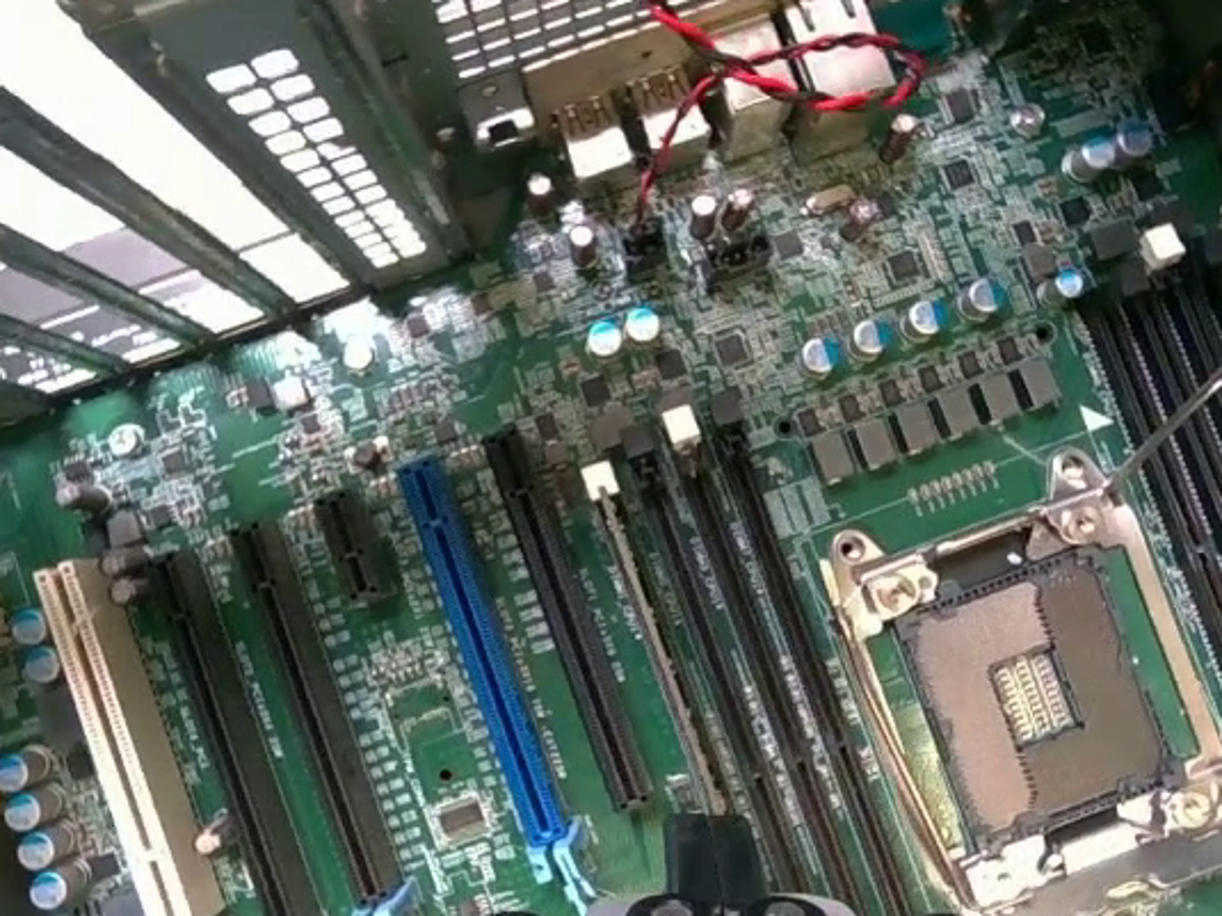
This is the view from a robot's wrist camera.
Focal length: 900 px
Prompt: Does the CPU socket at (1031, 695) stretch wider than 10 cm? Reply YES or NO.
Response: NO.

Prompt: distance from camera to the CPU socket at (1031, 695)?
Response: Looks like 212 mm.

